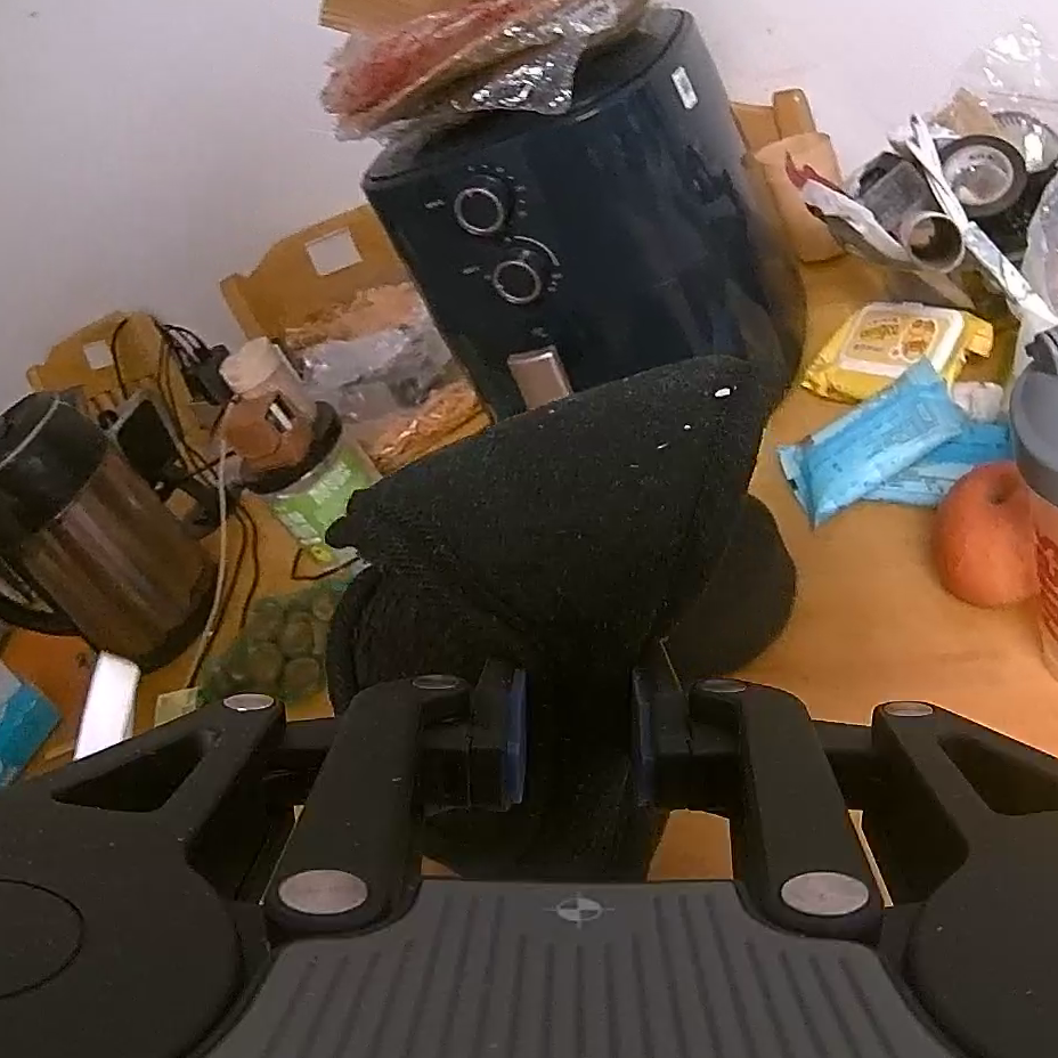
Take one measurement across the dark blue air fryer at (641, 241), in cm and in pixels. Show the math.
Physical span ≈ 24.6 cm
Endpoints: (448, 342), (757, 181)
Span in pixels = √((757 − 448)² + (342 − 181)²) = 348 px
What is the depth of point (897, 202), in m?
0.569
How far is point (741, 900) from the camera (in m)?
0.062
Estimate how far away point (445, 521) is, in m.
0.119
